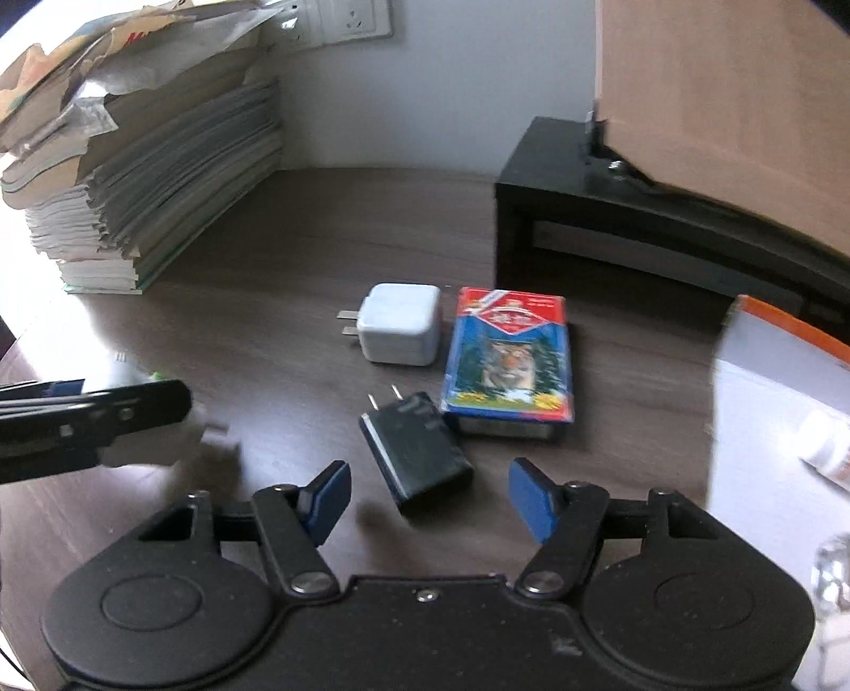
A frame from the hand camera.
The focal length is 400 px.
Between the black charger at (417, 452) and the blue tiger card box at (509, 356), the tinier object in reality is the black charger.
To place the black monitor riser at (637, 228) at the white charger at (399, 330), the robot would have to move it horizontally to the left in the image.
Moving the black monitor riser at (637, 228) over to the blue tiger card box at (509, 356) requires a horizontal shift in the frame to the left.
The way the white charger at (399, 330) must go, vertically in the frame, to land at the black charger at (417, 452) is down.
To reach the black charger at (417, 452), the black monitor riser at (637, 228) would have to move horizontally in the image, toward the left.
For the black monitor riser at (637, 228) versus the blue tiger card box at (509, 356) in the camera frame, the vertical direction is up.
